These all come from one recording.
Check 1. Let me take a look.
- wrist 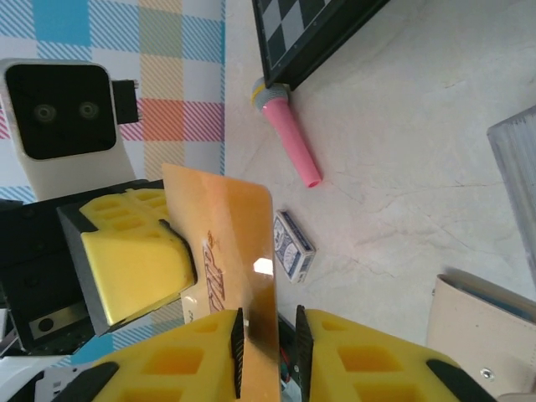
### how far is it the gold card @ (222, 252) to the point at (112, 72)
They're about 26.9 inches apart.

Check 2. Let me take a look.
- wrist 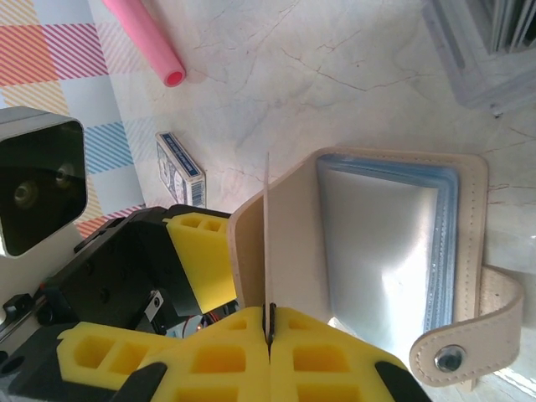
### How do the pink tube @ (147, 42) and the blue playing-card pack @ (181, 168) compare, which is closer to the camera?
The pink tube is closer to the camera.

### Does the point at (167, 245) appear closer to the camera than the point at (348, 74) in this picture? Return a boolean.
False

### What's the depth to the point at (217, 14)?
About 8.6 inches from the camera.

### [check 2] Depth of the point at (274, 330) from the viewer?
It's about 3.0 inches away.

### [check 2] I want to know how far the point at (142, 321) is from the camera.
Depth: 6.5 inches.

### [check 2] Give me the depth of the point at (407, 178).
It's roughly 5.1 inches from the lens.

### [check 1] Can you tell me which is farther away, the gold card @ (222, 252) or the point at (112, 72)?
That's the point at (112, 72).

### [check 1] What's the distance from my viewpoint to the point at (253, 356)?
Close to 3.8 inches.

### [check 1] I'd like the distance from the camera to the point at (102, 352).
Looks like 26.8 inches.

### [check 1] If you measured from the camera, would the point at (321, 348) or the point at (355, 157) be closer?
The point at (321, 348) sits closer.

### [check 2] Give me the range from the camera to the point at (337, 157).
About 6.5 inches from the camera.

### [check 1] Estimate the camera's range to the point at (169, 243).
Around 4.5 inches.

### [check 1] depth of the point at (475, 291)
I'd say 10.1 inches.

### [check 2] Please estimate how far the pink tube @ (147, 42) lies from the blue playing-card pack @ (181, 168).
4.5 inches or so.

